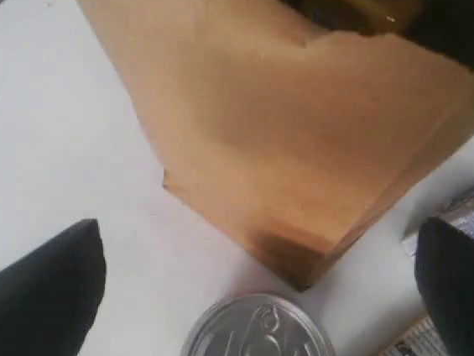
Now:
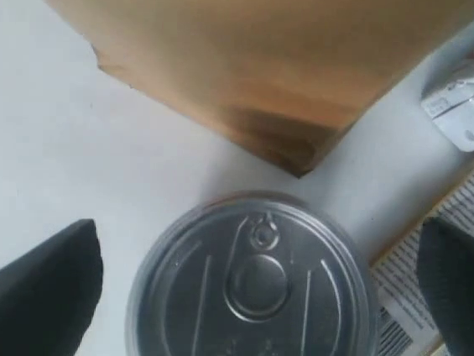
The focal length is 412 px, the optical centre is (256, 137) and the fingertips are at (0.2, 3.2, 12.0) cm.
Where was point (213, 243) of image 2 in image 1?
[235, 323]
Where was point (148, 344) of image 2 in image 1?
out of view
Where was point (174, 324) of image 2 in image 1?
out of view
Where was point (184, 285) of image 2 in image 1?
[214, 351]
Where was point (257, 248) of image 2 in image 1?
[264, 330]
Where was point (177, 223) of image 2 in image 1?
[214, 306]
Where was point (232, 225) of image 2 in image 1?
[250, 311]
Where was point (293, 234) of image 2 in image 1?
[287, 323]
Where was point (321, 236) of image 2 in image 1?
[305, 326]
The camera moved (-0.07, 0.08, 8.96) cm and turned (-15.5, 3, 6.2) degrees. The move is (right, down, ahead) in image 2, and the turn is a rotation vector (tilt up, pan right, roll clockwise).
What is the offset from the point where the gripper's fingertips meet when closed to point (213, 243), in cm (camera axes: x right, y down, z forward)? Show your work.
In image 1: (235, 323)
Lens distortion: small
With the camera's turn undone = (235, 323) rotated by (15.5, -3, -6.2) degrees = (229, 203)
Shift in y = 203 - 243 = -40 px
Pixels from centre = 203 - 137 = 66 px
Depth = (focal length * move down - pixels from centre * move ahead) / shift = (412 * 0.08 - 66 * 8.96) / (-40) = (32.96 - 591.36) / (-40) = -558.4 / (-40) = 14.0 cm
Right of the camera = (x - centre x) * depth / focal length = (213 - 256) * 14.0 / 412 = -1.5 cm
Down from the camera = (y - centre y) * depth / focal length = (243 - 137) * 14.0 / 412 = 3.6 cm
From the fingertips = (right, down, depth) - fingertips = (-1.5, 3.6, 14.0) - (0.2, 3.2, 12.0) = (-1.7, 0.4, 2.0) cm
If I closed now, would that point be between the fingertips? no
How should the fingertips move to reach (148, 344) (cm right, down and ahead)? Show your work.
In image 1: out of view, so can't triangulate
Depth ≈ 12.5 cm
Right of the camera = (x - centre x) * depth / focal length = (148 - 256) * 12.5 / 412 = -3.3 cm
Down from the camera = (y - centre y) * depth / focal length = (344 - 137) * 12.5 / 412 = 6.3 cm
From the fingertips = (right, down, depth) - fingertips = (-3.3, 6.3, 12.5) - (0.2, 3.2, 12.0) = (-3.5, 3.1, 0.5) cm
If I closed now, would that point be between the fingertips? no
